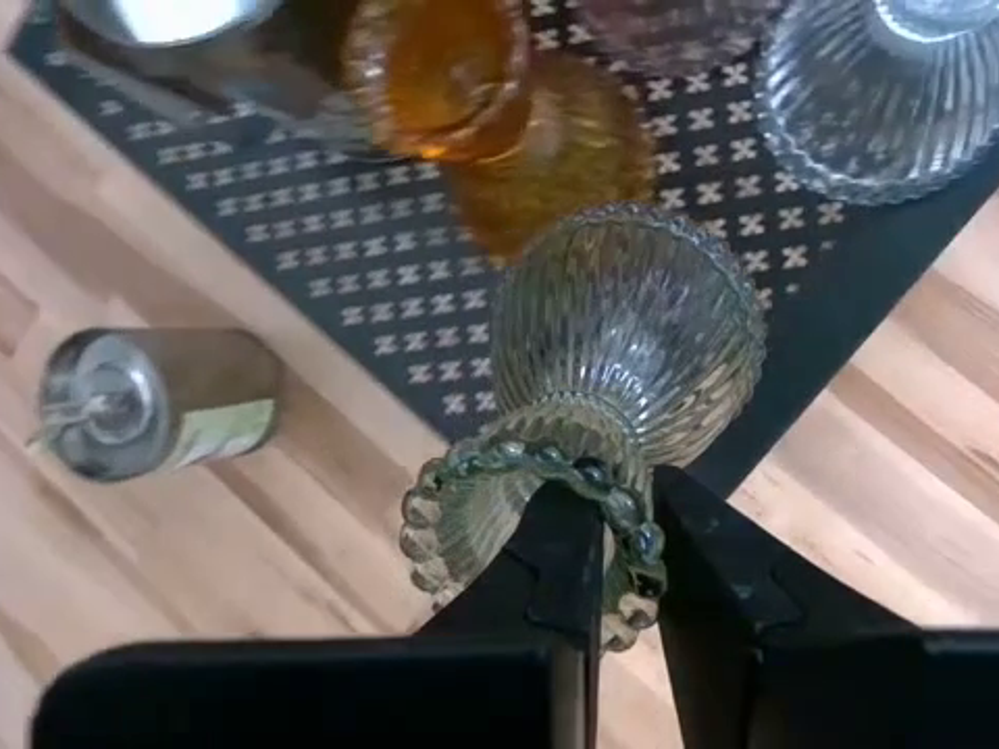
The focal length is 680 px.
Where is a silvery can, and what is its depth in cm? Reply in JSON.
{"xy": [155, 394], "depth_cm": 31.3}
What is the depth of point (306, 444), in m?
0.39
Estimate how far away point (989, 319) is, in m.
0.30
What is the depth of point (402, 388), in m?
0.23
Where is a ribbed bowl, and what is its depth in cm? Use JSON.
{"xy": [891, 73], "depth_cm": 16.2}
